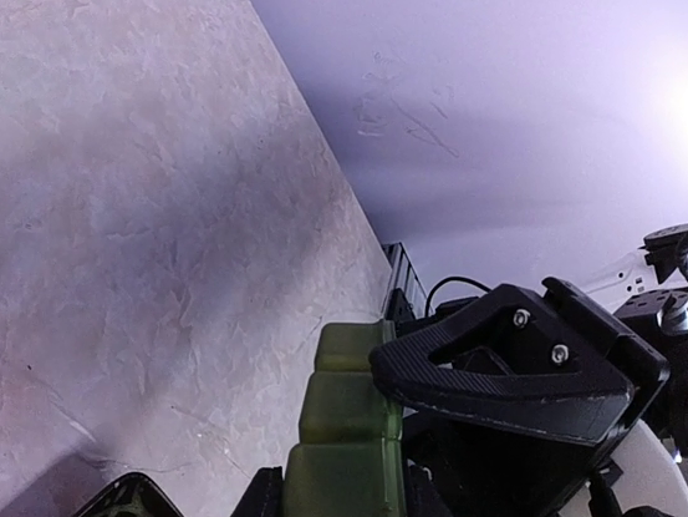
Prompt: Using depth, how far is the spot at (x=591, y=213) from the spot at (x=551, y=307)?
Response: ~23.6 in

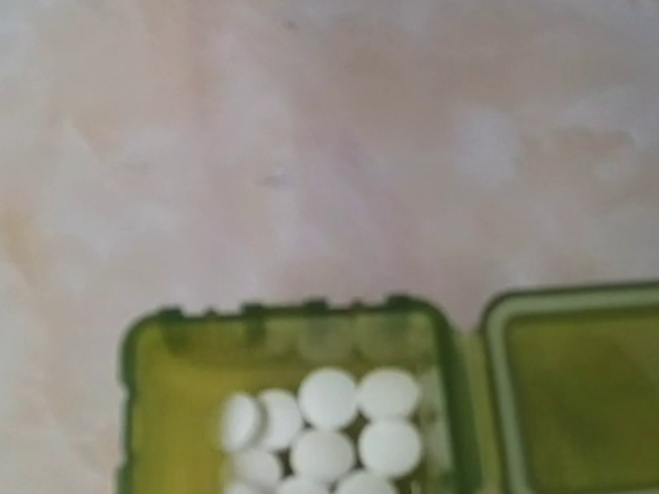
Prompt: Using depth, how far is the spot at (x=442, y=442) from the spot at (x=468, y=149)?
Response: ~2.8 in

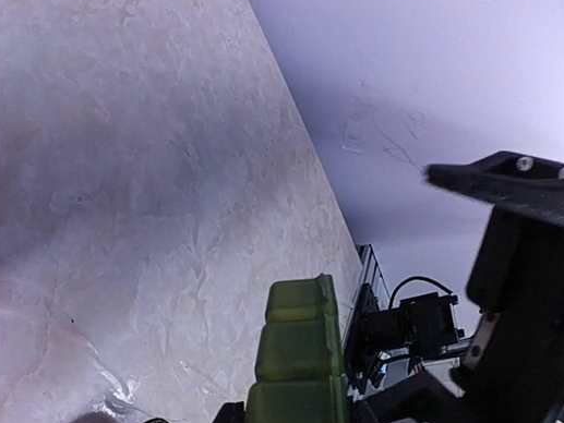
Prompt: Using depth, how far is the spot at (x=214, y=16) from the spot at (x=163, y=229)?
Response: ~11.8 in

